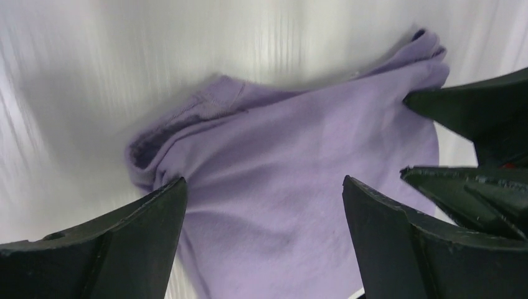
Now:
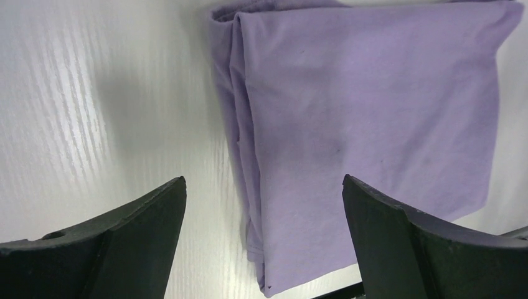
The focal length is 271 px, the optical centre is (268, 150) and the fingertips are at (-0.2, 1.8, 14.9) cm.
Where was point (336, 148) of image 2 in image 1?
[285, 240]
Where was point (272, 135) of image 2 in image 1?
[213, 249]
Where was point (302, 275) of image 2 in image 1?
out of view
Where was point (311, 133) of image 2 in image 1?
[255, 233]
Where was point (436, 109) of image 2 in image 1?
[380, 166]
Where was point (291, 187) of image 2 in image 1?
[242, 286]
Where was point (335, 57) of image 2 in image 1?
[272, 155]
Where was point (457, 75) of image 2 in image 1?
[397, 131]
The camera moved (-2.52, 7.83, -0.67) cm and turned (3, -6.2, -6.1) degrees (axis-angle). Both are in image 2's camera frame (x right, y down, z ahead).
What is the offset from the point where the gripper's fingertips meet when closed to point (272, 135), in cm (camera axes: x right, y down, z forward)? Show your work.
Same point in image 1: (213, 249)
Lens distortion: small
Without the rotation = (213, 249) rotated by (-3, 6.2, 6.1) degrees = (231, 259)
Shift in y = 259 - 135 = 124 px
Pixels from centre = 259 - 150 = 109 px
Depth = (focal length · move down - pixels from centre · move ahead) / shift = (271 · 7.83 - 109 · (-0.67)) / 124 = (2121.93 - (-73.03)) / 124 = 2194.96 / 124 = 17.7 cm
Right of the camera = (x - centre x) · depth / focal length = (272 - 268) · 17.7 / 271 = 0.3 cm
Down from the camera = (y - centre y) · depth / focal length = (135 - 150) · 17.7 / 271 = -1.0 cm
Offset = (right, down, depth) - fingertips = (0.3, -1.0, 17.7) - (-0.2, 1.8, 14.9) = (0.5, -2.8, 2.8) cm
If I closed now, would that point be between the fingertips? no
